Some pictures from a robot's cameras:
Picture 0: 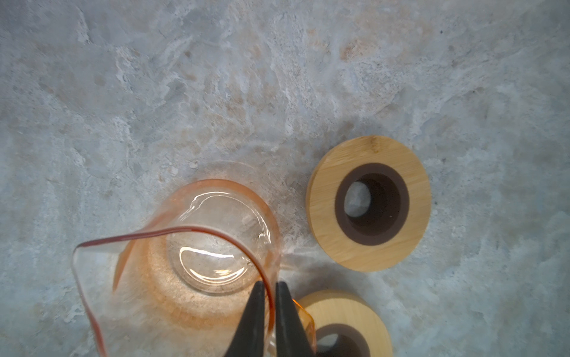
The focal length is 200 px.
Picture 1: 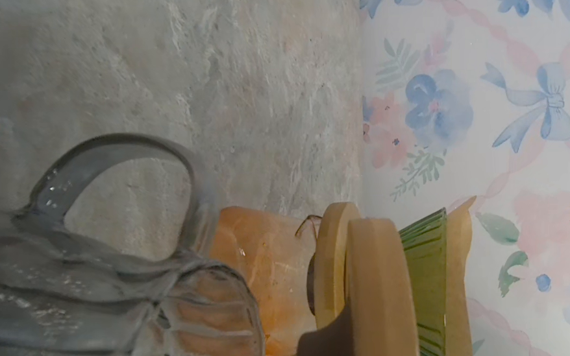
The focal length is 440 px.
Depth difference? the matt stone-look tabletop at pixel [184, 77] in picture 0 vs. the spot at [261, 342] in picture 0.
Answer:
roughly 9.3 cm
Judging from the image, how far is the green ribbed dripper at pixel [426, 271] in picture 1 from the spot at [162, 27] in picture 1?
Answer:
roughly 20.5 cm
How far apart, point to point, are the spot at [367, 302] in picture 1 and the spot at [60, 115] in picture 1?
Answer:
roughly 17.9 cm
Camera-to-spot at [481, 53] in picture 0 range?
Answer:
roughly 18.6 cm
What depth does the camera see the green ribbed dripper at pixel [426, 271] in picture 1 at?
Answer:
roughly 23.0 cm
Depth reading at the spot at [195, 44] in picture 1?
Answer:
roughly 32.0 cm
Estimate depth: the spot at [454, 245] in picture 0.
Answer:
roughly 19.4 cm
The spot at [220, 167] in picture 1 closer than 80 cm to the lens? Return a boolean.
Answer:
true
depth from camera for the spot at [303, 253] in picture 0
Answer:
roughly 18.2 cm
